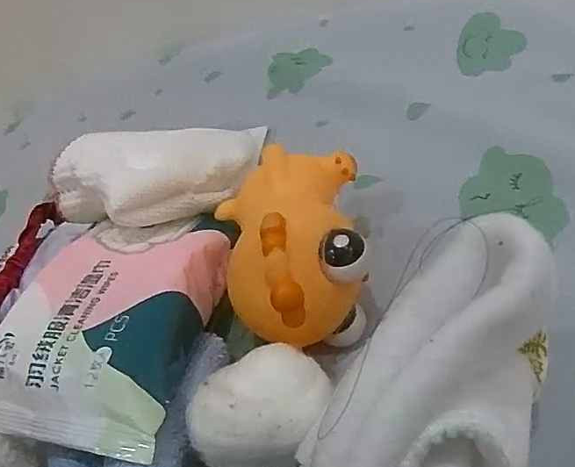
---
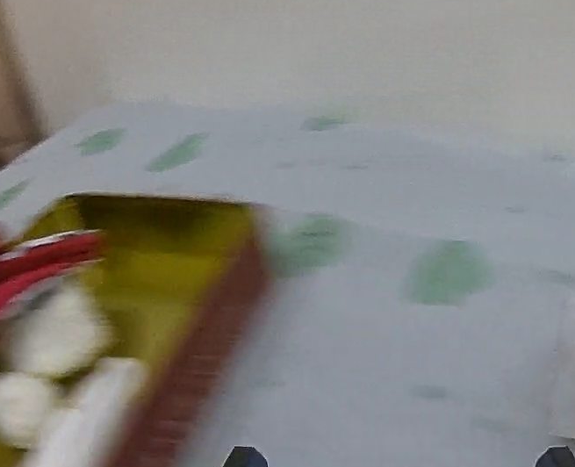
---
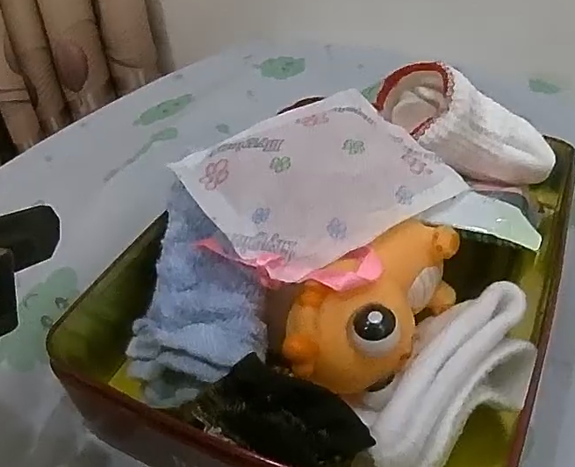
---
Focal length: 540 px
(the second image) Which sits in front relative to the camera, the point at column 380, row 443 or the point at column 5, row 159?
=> point at column 380, row 443
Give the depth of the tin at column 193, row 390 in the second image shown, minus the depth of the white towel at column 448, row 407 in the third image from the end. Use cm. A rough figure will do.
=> 18
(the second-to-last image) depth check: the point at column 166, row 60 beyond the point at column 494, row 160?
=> Yes.
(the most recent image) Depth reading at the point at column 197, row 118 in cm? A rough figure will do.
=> 44
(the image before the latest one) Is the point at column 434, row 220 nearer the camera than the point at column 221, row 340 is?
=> No.
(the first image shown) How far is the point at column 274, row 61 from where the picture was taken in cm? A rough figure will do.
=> 37
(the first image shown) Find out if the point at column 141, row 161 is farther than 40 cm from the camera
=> No.
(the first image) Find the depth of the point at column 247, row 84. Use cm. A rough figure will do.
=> 36
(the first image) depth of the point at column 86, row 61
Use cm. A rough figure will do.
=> 48
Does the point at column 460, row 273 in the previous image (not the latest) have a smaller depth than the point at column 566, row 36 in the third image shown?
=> Yes.
